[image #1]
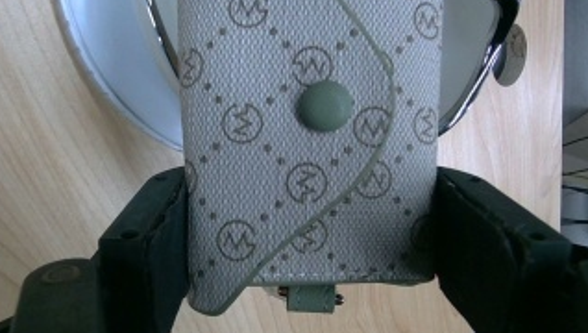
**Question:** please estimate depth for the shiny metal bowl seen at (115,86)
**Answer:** ~6.5 inches

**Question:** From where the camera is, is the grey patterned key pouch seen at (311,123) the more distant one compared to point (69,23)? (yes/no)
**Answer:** no

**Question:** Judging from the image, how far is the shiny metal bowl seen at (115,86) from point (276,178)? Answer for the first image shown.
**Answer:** ~4.5 inches

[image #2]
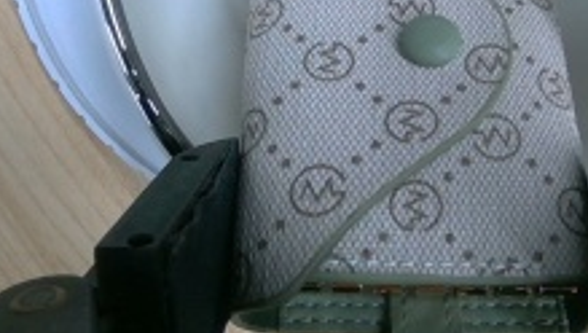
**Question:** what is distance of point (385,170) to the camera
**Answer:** ~3.4 inches

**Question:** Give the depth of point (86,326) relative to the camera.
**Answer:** ~2.5 inches

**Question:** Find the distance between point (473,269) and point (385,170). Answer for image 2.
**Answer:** ~0.7 inches

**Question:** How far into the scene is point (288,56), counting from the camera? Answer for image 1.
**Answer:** ~3.1 inches

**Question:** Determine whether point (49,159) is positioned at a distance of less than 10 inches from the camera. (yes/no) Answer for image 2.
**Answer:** yes

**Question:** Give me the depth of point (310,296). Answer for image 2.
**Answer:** ~3.4 inches

